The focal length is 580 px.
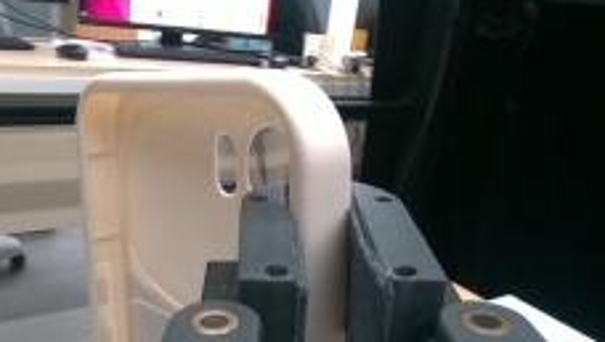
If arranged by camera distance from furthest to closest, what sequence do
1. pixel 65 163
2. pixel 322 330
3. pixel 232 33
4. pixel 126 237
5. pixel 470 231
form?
pixel 232 33, pixel 470 231, pixel 65 163, pixel 126 237, pixel 322 330

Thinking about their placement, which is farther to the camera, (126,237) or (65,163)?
(65,163)

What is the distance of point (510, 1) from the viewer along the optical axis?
1.529m

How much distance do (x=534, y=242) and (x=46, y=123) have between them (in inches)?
49.01

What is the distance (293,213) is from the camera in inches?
4.12

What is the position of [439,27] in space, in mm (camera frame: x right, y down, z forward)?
(347, -366, 1523)

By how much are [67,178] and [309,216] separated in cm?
145.3

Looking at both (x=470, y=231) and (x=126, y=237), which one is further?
(x=470, y=231)

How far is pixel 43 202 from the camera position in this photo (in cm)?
141.2

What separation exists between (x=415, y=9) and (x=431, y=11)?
0.043 metres

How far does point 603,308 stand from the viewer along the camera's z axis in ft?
4.599

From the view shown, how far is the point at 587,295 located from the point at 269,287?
1.553 m

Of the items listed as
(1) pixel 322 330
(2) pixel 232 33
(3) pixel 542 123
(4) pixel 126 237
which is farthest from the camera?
(2) pixel 232 33

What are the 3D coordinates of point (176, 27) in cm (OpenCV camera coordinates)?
(-40.0, -45.1, 181.4)

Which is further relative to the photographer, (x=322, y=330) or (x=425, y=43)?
(x=425, y=43)

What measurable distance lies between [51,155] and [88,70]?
22.8cm

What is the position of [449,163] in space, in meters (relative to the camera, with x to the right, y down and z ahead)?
(0.406, -0.020, 1.641)

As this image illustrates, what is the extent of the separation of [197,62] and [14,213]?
66.8 cm

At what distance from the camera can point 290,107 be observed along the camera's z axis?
0.106 meters

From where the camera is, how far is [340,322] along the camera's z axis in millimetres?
102

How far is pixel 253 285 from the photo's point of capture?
79mm

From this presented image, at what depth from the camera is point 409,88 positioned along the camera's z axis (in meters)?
1.600

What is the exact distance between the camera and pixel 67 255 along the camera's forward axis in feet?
6.488
